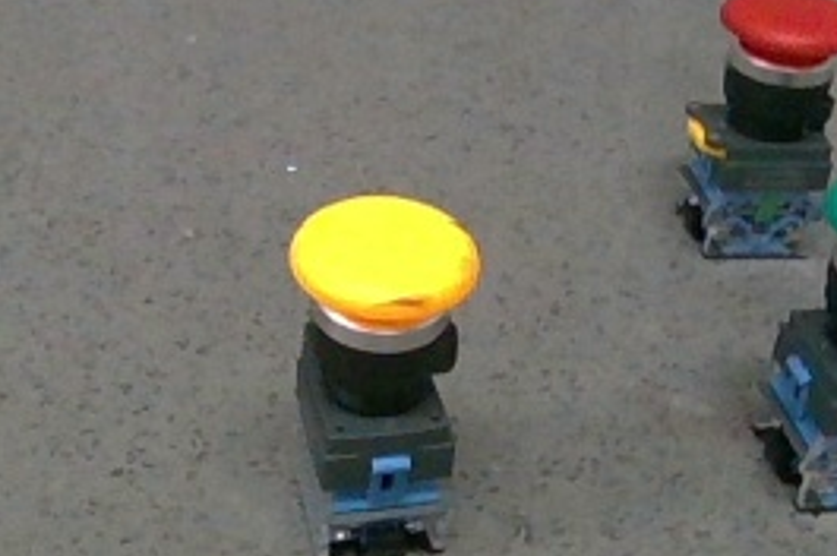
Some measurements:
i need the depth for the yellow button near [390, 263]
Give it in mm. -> 252
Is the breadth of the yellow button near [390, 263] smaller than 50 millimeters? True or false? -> true
